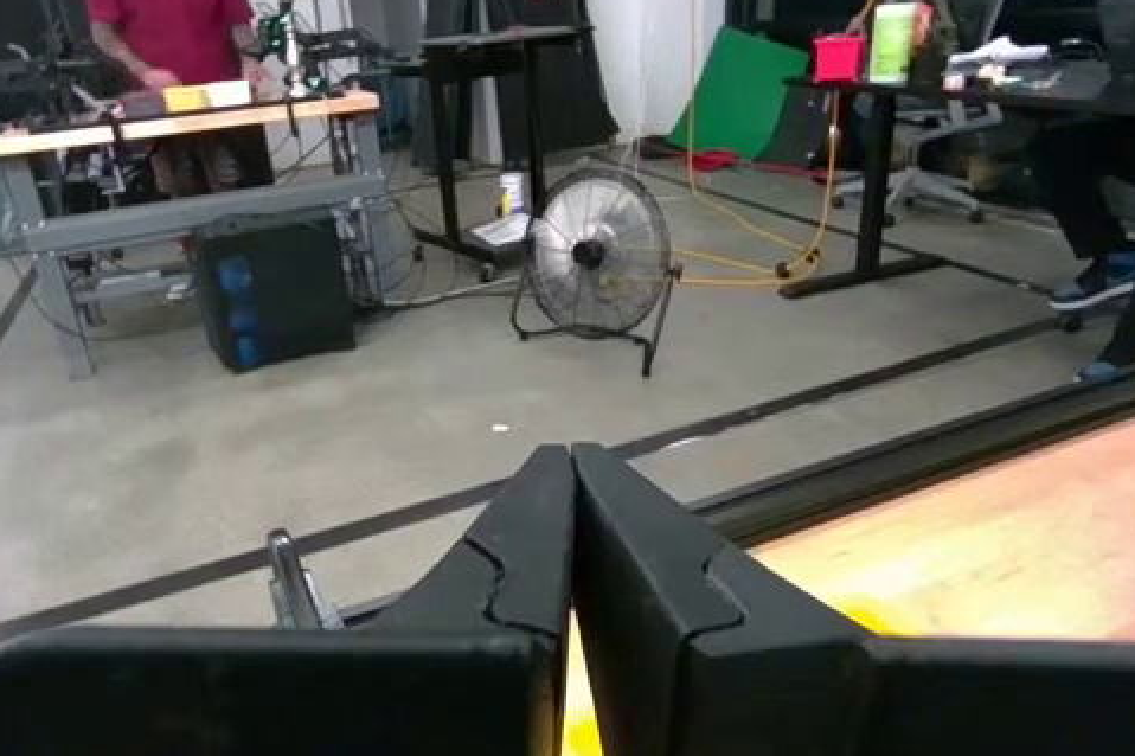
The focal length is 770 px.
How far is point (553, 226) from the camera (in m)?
2.382
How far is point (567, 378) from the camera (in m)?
2.329
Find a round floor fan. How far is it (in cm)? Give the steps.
Pixel: (598, 266)
Endpoints: (579, 334), (626, 174)
Size in pixels = sqrt((626 - 579)^2 + (334 - 174)^2) = 167 px
Physical size: about 50.6 cm
Distance from the camera = focal length * physical size / size in pixels = 770 * 50.6 / 167 = 233.3 cm
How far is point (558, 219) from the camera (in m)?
2.368
